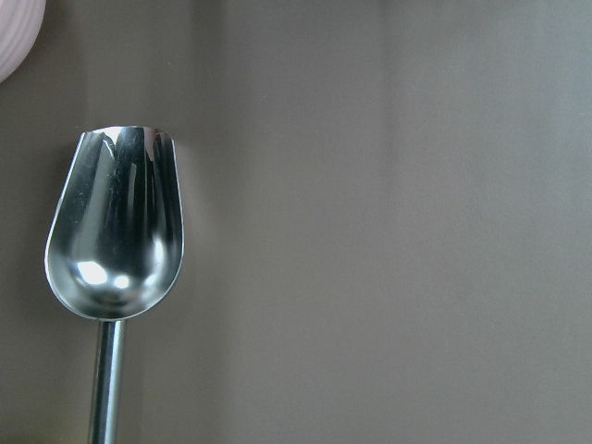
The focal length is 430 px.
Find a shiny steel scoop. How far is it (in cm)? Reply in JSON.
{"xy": [116, 232], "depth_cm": 31.7}
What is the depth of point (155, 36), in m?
0.340
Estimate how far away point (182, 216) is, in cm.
34.4
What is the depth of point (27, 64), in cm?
33.9
